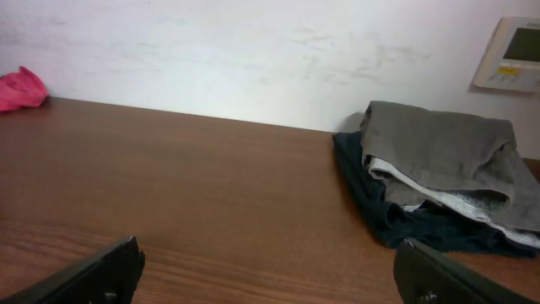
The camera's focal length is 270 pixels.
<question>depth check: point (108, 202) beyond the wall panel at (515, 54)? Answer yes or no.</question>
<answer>no</answer>
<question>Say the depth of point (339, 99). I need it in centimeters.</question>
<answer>approx. 58.2 cm</answer>
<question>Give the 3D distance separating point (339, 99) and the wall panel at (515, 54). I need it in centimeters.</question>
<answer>approx. 31.3 cm</answer>
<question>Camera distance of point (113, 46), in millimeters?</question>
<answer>approx. 589 mm</answer>
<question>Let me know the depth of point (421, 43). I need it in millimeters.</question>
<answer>approx. 510 mm</answer>
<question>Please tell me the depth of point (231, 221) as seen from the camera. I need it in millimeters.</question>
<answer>approx. 346 mm</answer>
